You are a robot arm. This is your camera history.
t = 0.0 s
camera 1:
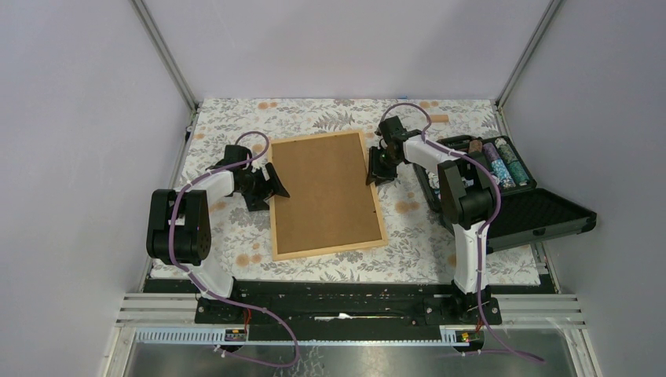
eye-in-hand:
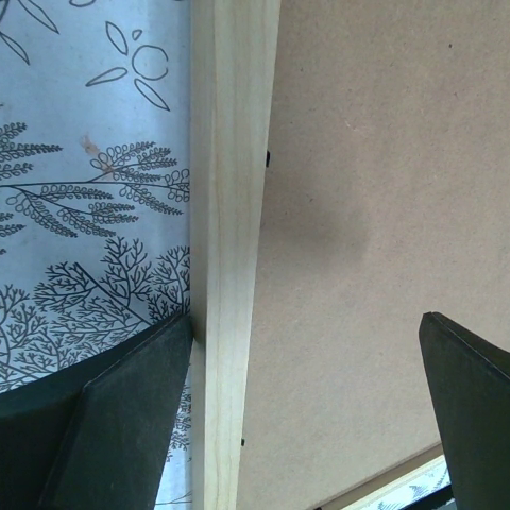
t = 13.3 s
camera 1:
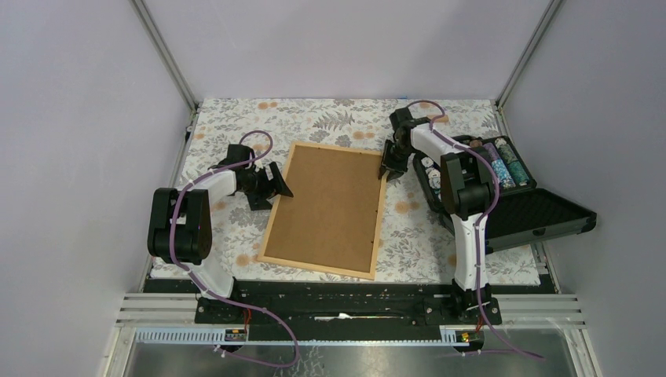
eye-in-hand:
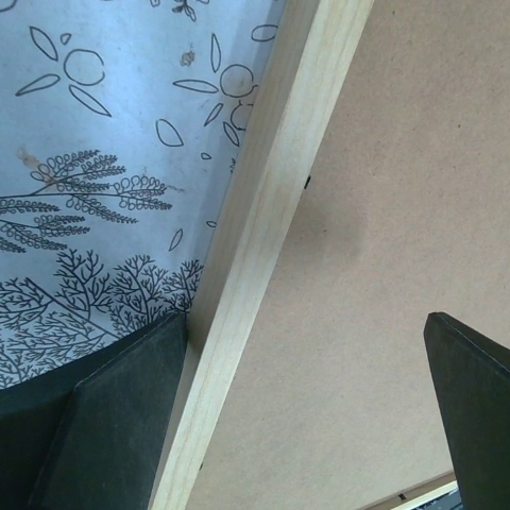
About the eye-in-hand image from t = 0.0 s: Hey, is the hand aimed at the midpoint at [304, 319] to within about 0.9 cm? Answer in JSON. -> {"result": false}
